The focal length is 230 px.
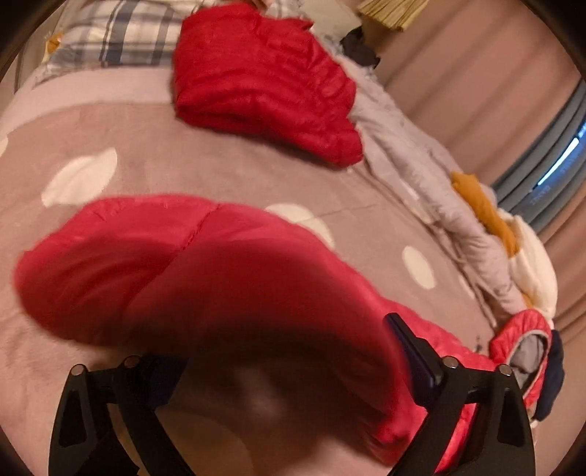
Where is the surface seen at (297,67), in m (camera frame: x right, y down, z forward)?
(0.007, -0.258, 0.240)

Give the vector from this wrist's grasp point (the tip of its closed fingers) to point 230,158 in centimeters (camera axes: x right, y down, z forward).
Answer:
(-5.8, -12.3, 6.7)

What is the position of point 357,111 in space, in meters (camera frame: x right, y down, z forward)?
(0.167, -0.357, 0.481)

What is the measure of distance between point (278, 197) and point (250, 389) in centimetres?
15.5

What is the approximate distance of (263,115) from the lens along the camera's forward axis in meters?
0.195

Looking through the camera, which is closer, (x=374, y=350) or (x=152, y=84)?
(x=374, y=350)

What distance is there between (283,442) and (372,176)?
1.202ft

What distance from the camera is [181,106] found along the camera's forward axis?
17.6 cm

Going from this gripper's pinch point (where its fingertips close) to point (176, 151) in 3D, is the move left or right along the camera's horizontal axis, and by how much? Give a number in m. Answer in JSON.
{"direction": "left", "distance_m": 0.102}

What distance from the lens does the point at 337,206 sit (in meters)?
0.239

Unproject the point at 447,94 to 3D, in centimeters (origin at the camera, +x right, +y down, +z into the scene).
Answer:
(85.6, -86.6, 79.9)

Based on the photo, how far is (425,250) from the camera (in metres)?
0.302

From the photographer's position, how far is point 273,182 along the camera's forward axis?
20.7cm

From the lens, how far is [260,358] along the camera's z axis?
11.4 cm

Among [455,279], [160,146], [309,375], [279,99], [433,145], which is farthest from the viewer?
[433,145]

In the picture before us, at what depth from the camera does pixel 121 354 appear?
0.077m

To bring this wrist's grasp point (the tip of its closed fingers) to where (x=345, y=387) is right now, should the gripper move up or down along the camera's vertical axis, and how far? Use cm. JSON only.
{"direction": "down", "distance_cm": 5.1}

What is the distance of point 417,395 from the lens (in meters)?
0.069

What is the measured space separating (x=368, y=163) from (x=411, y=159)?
0.179 metres

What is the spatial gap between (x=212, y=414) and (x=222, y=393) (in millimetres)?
13

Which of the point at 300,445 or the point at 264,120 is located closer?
the point at 300,445

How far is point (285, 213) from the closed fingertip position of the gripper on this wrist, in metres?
0.090

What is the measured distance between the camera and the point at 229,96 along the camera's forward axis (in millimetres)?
176

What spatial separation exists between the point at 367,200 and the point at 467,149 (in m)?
1.143

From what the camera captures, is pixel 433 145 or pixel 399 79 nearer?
pixel 433 145

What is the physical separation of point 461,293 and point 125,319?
1.410ft

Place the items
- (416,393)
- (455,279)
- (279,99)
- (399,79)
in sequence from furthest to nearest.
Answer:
(399,79) > (455,279) > (279,99) > (416,393)
